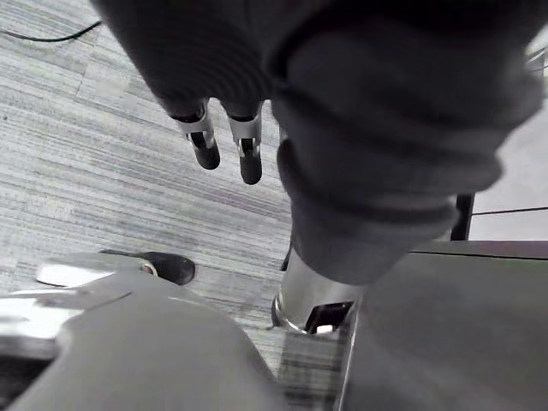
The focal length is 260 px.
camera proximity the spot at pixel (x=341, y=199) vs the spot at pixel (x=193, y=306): The spot at pixel (x=341, y=199).
